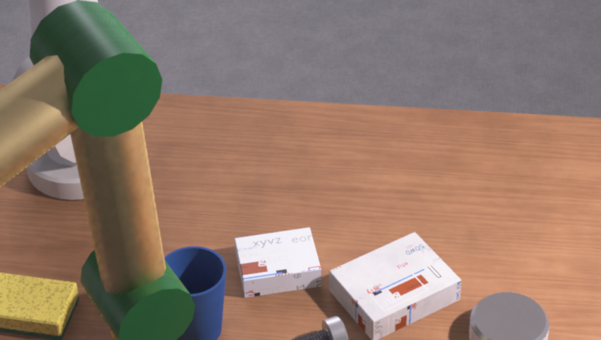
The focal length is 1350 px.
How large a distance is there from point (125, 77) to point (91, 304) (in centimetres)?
51.2

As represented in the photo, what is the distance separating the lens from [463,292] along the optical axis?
1.535 meters

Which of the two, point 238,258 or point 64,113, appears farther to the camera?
point 238,258

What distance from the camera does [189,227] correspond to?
5.335 ft

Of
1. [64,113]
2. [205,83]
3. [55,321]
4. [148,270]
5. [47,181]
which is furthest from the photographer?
[205,83]

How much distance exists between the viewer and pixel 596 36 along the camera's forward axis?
3.179 meters

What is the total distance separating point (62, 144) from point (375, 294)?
0.418 m

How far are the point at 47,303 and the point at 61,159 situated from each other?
228mm

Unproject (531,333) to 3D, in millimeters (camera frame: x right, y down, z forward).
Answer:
(247, 175, 1440)

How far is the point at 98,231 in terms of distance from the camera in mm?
1218

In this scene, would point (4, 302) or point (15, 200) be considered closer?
point (4, 302)

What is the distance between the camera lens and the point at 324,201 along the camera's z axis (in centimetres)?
165.4

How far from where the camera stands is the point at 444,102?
3009 millimetres

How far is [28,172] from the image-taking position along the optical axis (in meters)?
1.679

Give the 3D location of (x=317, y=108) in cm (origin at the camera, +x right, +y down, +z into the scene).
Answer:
(2.3, -8.2, 178.9)

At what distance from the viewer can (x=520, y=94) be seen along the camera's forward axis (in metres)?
3.023

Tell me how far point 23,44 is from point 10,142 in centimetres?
221.2
